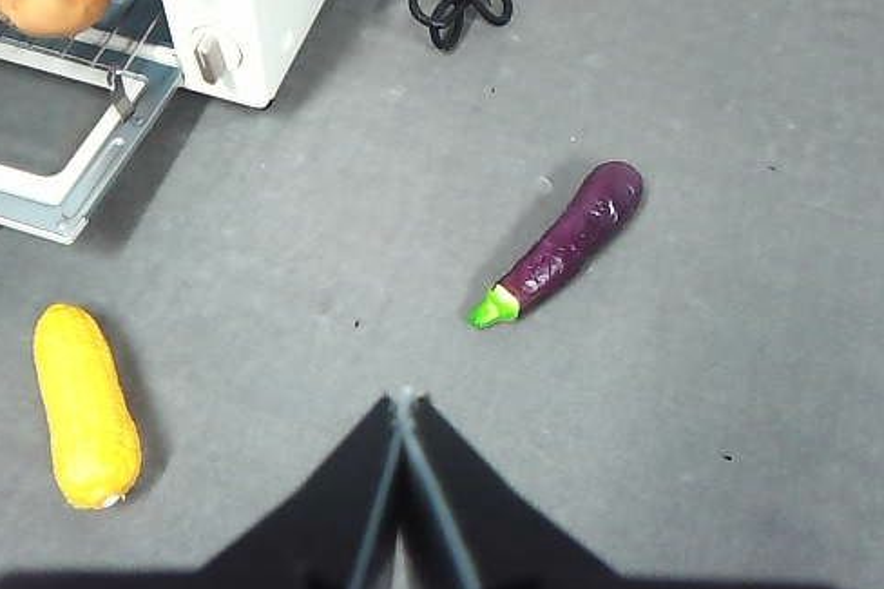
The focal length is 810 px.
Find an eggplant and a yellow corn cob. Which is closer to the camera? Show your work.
Eggplant: at (605, 200), depth ≈ 55.7 cm
Yellow corn cob: at (95, 441), depth ≈ 44.9 cm
Compare the depths: 44.9 < 55.7
Closer to the camera: yellow corn cob
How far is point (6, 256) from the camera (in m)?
0.556
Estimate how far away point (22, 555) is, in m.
0.454
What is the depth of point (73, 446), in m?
0.448
